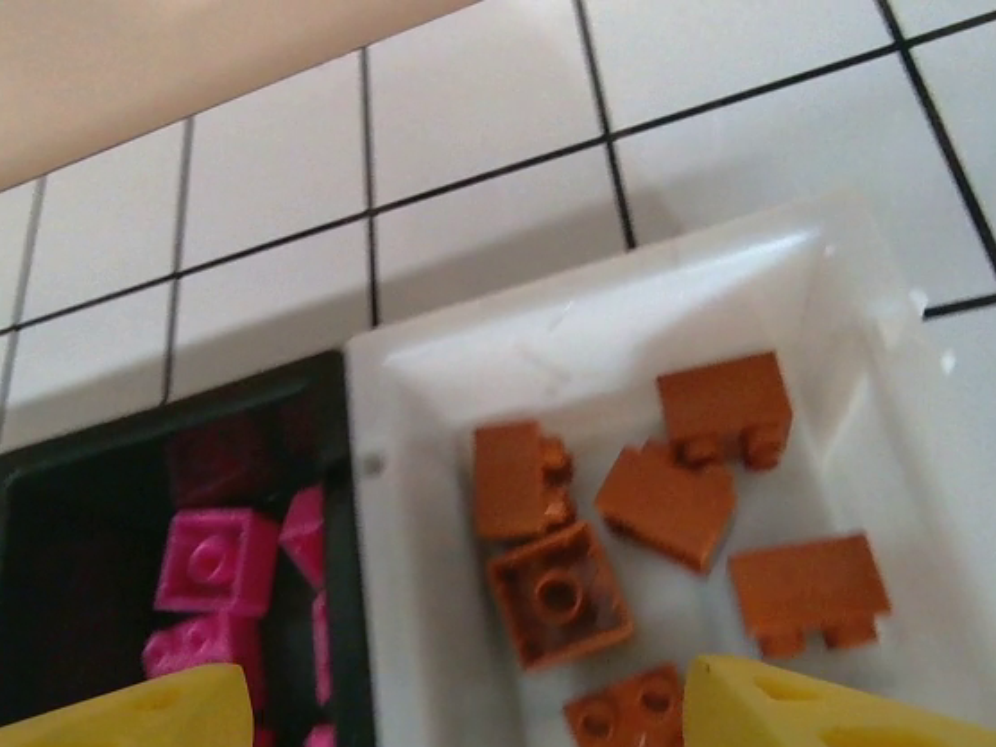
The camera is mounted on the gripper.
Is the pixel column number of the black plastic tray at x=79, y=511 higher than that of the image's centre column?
No
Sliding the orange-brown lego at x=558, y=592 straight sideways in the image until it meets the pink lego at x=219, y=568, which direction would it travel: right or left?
Left
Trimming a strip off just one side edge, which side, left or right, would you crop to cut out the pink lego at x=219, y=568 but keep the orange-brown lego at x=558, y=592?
Left
